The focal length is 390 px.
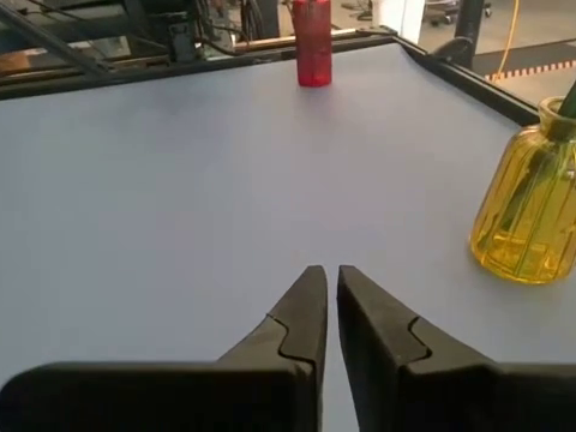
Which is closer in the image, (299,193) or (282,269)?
(282,269)

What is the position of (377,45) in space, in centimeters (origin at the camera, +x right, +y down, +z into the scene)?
(16.4, -31.4, 70.9)

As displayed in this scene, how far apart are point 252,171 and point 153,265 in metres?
0.147

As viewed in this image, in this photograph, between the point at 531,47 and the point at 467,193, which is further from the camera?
the point at 531,47

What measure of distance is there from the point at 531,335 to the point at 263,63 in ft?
1.953

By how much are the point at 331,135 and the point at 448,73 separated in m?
0.235

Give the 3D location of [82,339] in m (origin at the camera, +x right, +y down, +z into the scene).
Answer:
(-0.130, 0.078, 0.246)

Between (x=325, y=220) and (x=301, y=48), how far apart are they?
327mm

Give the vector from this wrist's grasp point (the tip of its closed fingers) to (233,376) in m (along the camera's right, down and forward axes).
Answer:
(-0.018, -0.005, -0.074)

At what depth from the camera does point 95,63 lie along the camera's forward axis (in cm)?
62.6

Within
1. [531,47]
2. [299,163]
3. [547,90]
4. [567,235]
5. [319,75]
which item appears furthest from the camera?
[531,47]

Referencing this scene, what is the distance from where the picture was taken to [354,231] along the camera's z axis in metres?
0.309

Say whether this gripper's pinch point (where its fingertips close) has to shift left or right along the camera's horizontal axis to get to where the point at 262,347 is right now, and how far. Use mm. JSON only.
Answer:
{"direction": "left", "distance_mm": 17}

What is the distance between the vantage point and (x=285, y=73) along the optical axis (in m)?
0.628

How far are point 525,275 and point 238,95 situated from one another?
1.476 feet

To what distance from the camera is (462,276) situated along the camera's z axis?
262 millimetres

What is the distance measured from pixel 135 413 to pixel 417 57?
0.687m

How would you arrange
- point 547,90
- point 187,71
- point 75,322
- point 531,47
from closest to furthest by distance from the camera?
point 75,322 < point 187,71 < point 547,90 < point 531,47

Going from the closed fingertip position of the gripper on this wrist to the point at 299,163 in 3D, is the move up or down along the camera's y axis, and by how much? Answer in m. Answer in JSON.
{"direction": "up", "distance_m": 0.073}

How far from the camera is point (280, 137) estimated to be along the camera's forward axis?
1.482 feet

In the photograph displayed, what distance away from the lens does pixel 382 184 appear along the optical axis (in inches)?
14.15

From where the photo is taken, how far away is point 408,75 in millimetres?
587

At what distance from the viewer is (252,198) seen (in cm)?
35.7

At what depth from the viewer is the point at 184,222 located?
33.5 centimetres

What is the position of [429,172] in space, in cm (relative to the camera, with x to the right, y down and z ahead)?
(13.6, -4.2, 37.0)

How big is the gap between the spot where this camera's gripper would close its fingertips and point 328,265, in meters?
0.173
